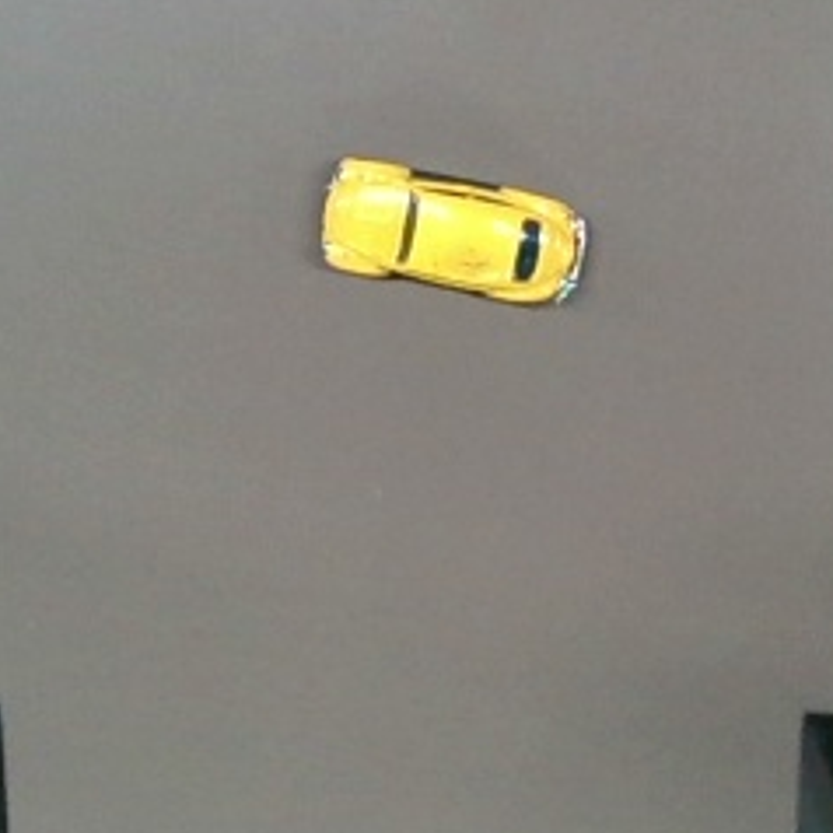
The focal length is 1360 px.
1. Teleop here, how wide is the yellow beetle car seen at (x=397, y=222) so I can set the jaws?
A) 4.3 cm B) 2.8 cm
A
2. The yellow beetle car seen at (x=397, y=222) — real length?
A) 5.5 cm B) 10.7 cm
B
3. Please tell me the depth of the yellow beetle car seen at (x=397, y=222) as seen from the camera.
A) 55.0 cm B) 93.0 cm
A
